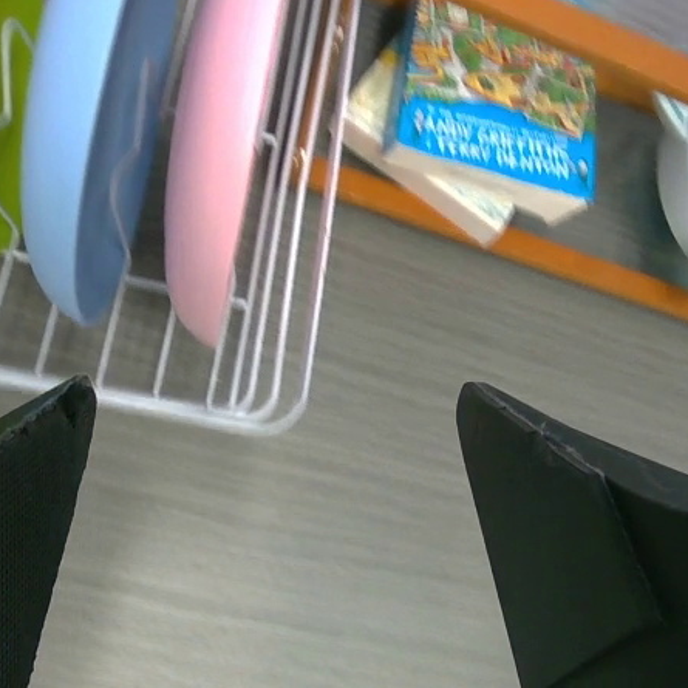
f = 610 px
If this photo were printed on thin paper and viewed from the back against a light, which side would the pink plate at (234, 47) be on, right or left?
right
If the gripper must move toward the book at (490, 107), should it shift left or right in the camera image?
right
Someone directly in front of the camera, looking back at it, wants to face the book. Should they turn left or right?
left
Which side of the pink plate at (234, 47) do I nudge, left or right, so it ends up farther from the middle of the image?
right
